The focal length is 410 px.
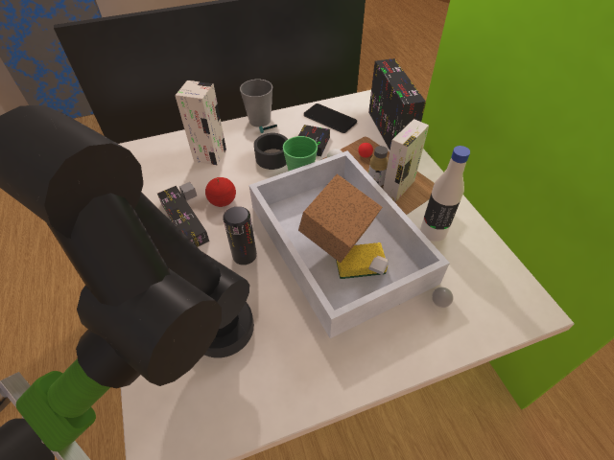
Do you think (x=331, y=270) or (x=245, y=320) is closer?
(x=245, y=320)

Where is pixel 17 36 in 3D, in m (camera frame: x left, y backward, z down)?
(1.494, -2.132, -0.999)

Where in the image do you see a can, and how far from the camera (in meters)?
(240, 235), 0.804 meters

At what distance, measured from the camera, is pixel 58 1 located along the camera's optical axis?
2.083 metres

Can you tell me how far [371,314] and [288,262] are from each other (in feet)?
0.658

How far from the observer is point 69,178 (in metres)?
0.330

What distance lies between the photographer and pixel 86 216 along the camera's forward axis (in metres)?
0.354

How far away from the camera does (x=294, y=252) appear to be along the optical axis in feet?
2.658

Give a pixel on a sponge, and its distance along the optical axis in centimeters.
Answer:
(360, 261), 84.8 centimeters

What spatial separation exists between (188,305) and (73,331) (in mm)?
1529

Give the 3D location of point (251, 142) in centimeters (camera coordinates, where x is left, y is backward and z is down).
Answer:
(15.4, -115.5, -24.6)

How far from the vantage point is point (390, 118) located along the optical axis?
3.531 ft

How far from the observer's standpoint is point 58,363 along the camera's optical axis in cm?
153.5

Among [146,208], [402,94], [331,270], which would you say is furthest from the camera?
[402,94]

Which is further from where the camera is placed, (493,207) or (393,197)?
(493,207)

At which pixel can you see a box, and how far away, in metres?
(201,122), 0.993 metres

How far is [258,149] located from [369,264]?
1.414ft

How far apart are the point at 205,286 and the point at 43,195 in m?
0.305

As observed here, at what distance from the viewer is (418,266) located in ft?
2.864

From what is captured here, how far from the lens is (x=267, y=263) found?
2.911 ft
